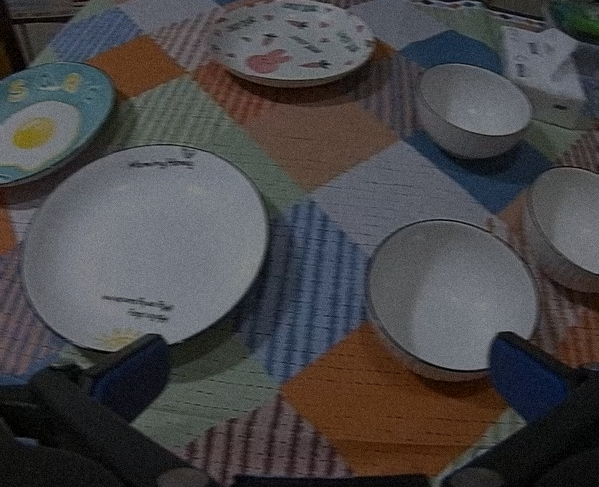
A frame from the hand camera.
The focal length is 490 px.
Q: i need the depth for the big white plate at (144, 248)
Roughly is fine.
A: ~40 cm
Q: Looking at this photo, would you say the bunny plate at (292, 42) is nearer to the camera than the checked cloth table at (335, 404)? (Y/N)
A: N
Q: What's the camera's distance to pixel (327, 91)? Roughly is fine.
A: ~55 cm
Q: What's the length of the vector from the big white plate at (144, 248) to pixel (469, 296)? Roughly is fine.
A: ~26 cm
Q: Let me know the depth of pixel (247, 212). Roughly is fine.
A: ~40 cm
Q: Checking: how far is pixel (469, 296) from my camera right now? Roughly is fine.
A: ~37 cm
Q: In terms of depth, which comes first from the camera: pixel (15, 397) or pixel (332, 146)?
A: Pixel (15, 397)
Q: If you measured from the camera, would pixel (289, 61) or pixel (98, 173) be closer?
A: Pixel (98, 173)
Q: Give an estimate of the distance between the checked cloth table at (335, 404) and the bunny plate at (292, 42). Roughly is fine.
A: ~45 cm
